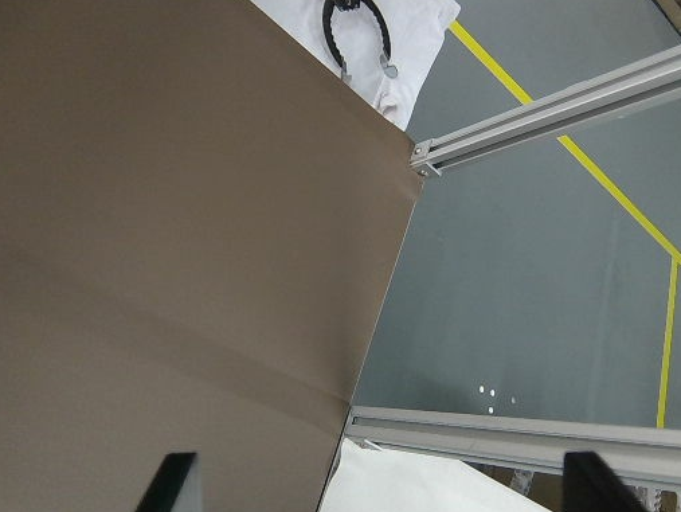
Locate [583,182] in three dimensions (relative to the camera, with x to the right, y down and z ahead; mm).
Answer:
(915, -279, 2343)

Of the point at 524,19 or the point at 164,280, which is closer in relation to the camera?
the point at 164,280

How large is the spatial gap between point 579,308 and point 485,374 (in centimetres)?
57.4

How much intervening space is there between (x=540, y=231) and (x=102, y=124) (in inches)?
73.15

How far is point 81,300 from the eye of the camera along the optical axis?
1.515 ft

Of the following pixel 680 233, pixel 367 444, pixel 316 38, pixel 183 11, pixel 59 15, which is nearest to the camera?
pixel 59 15

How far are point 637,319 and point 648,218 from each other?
451 mm

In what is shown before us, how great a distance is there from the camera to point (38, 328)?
44.1cm

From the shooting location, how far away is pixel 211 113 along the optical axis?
0.55 metres

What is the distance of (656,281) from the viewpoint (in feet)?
8.52

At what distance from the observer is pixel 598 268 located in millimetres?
2330

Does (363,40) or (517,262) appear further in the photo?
(517,262)

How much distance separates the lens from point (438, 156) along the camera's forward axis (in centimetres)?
65.3

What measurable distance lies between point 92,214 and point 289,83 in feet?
0.78

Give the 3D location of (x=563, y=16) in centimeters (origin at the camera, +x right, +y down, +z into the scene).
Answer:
(86.3, -92.7, 238.9)

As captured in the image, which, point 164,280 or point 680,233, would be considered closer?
point 164,280

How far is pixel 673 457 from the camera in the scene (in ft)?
1.21

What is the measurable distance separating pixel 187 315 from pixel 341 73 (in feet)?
1.18

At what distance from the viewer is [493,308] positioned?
1919 millimetres

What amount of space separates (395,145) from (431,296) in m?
1.11

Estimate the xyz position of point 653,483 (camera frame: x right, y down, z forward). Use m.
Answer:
(0.186, 0.135, 0.375)

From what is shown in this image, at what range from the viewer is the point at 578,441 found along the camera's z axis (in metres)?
0.41

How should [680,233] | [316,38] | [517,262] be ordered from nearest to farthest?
[316,38] → [517,262] → [680,233]
